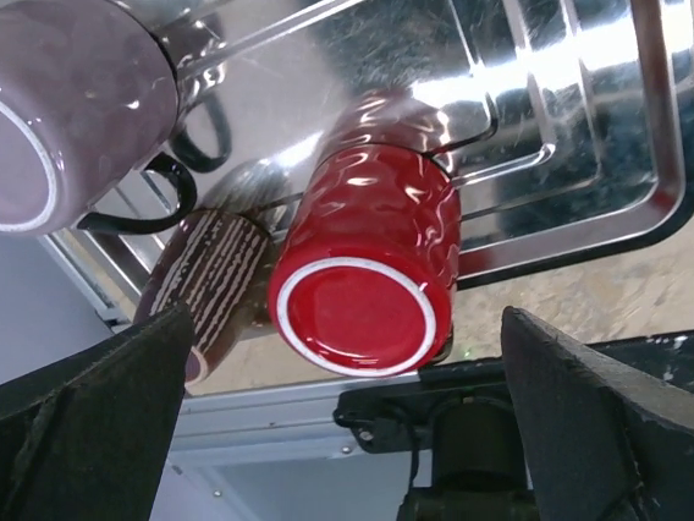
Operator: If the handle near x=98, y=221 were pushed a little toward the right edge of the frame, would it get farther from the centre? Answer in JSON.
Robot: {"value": "no"}
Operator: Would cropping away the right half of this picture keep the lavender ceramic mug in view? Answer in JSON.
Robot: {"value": "yes"}
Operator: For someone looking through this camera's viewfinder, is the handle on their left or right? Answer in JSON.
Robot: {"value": "left"}
